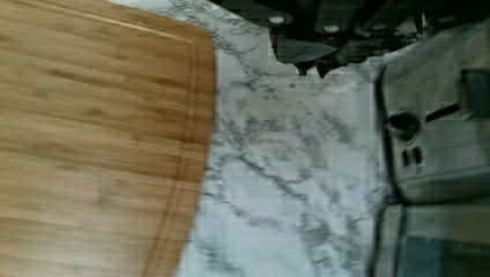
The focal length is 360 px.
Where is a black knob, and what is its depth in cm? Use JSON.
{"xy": [403, 125], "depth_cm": 35.9}
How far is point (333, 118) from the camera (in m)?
0.410
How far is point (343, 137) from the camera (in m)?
0.409
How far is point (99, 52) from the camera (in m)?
0.333
